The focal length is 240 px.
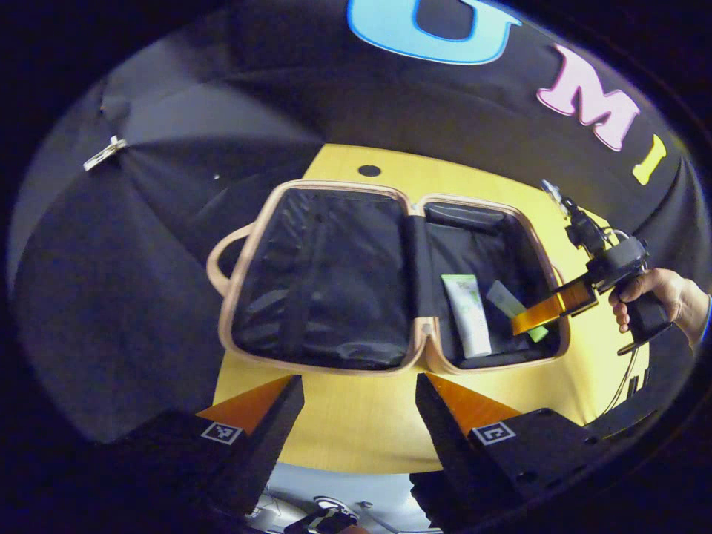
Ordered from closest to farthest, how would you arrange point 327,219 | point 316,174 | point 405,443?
point 405,443
point 327,219
point 316,174

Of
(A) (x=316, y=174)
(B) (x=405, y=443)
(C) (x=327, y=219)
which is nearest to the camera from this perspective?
(B) (x=405, y=443)

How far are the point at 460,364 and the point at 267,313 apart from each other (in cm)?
24.9

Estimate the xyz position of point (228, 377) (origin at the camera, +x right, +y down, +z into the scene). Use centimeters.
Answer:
(-18.4, 17.8, 27.1)

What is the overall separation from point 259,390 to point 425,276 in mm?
236

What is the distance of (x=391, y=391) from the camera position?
26.6cm

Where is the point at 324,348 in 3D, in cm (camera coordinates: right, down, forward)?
(-3.5, 10.1, 24.3)

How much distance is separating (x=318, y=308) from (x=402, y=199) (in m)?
0.244

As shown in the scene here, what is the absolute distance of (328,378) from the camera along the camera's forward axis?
0.276 metres

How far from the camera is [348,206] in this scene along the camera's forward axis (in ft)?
1.241

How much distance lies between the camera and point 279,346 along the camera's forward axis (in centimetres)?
24.0

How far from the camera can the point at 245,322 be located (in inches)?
9.90

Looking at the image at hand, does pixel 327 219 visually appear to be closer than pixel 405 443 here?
No

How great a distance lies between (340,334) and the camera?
25.5 centimetres

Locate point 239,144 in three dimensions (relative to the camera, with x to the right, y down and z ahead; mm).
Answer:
(-295, -353, 471)

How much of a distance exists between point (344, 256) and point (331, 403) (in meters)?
0.225

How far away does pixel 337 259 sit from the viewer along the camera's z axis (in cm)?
32.0

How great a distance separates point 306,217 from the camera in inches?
14.16

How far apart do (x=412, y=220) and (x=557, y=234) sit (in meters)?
0.522

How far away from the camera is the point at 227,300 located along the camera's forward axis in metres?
0.253

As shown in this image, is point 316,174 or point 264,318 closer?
point 264,318

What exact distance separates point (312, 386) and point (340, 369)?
0.281ft

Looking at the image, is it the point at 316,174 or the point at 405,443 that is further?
the point at 316,174
